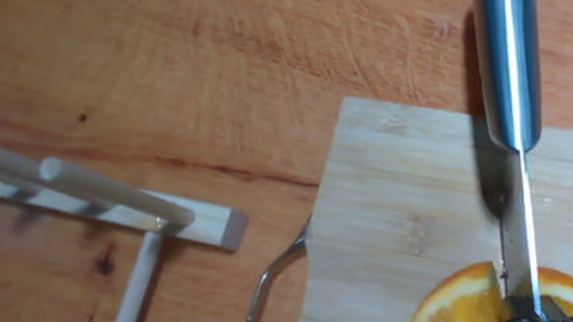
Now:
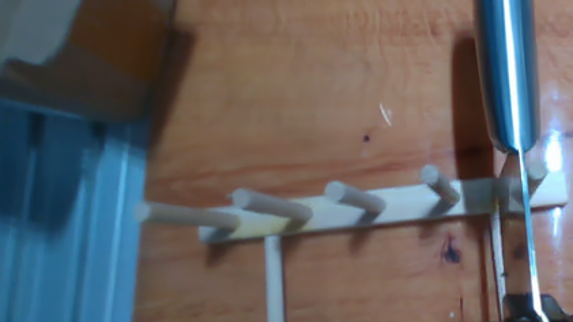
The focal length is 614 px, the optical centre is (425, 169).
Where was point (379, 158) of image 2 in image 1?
[85, 141]
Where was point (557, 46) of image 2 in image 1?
[305, 83]
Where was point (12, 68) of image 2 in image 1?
out of view
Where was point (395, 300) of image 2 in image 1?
[30, 294]
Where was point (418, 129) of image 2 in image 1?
[135, 124]
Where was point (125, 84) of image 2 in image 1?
out of view
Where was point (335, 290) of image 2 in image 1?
out of view
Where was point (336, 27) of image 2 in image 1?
out of view
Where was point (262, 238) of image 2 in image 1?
out of view
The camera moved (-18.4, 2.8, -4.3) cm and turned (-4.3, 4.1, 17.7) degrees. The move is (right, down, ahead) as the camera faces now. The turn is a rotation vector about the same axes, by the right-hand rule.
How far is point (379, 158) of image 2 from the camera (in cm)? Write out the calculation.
Match in image 1: (85, 141)
Lens distortion: small
Corrected for the turn = (85, 141) rotated by (4.3, -4.1, -17.7) degrees = (27, 210)
Shift in x = 27 - 379 = -352 px
Pixels from centre = 27 - 425 = -398 px
Depth = (focal length * move right - pixels from centre * move ahead) / shift = (614 * (-18.4) - (-398) * (-4.3)) / (-352) = (-11297.6 - 1711.4) / (-352) = -13009 / (-352) = 37.0 cm
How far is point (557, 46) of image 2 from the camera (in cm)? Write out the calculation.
Match in image 1: (305, 83)
Lens distortion: small
Corrected for the turn = (305, 83) rotated by (4.3, -4.1, -17.7) degrees = (229, 83)
Shift in x = 229 - 557 = -328 px
Pixels from centre = 229 - 425 = -196 px
Depth = (focal length * move right - pixels from centre * move ahead) / shift = (614 * (-18.4) - (-196) * (-4.3)) / (-328) = (-11297.6 - 842.8) / (-328) = -12140.4 / (-328) = 37.0 cm
